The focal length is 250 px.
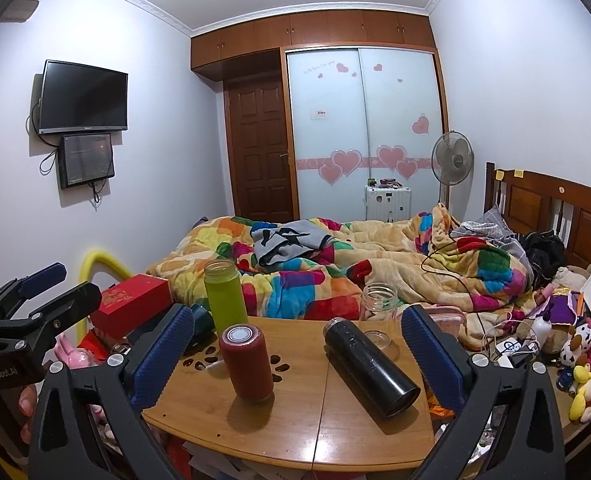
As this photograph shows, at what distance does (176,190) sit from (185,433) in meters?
2.182

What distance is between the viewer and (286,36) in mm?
1822

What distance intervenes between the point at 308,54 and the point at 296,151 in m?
1.025

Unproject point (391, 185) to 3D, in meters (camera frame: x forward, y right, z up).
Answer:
(1.887, 0.788, 0.448)

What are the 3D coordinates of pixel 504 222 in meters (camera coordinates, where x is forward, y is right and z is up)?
(1.125, 1.293, 0.110)

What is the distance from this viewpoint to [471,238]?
739 mm

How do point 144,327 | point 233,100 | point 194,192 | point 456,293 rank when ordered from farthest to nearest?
point 233,100 > point 194,192 > point 456,293 > point 144,327

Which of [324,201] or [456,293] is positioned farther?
[324,201]

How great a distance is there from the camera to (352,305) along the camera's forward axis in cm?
70.5

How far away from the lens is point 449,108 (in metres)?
1.781

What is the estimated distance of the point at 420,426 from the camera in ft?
0.793

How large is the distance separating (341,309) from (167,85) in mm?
2333

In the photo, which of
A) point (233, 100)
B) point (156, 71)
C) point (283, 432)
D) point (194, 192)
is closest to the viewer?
point (283, 432)

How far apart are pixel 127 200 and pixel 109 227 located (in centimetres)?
26.4

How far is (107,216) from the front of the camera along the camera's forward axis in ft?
4.174

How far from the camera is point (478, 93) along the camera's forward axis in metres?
1.230

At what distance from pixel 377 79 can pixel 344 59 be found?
0.375 m

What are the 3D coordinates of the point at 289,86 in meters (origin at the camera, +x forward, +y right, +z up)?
(2.068, -0.057, 1.483)

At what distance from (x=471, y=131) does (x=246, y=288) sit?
6.633 ft

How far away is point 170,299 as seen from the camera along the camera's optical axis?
771mm

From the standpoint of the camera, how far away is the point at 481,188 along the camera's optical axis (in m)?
1.480

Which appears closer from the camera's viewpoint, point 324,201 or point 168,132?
point 168,132

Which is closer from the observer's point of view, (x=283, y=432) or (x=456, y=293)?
(x=283, y=432)
